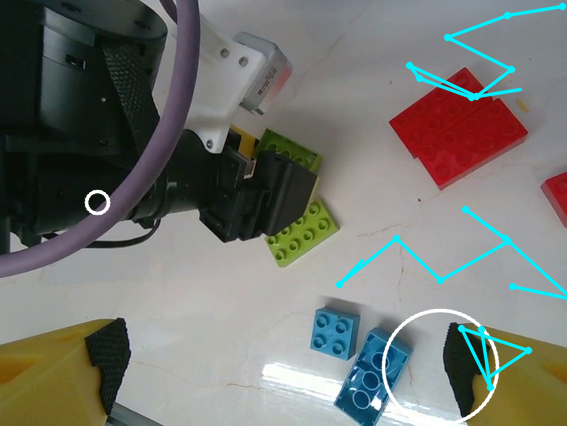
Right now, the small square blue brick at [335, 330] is 18 cm from the gripper tips.
